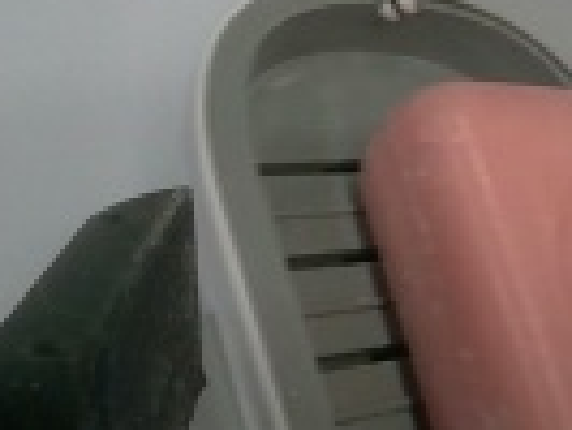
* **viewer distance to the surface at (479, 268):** 4.9 inches
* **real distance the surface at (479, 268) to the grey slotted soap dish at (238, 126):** 1.6 inches
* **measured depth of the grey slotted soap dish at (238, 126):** 5.5 inches
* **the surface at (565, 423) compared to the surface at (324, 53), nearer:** the surface at (565, 423)
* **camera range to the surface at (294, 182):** 5.9 inches
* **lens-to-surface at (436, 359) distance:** 5.1 inches
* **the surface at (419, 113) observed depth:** 5.3 inches
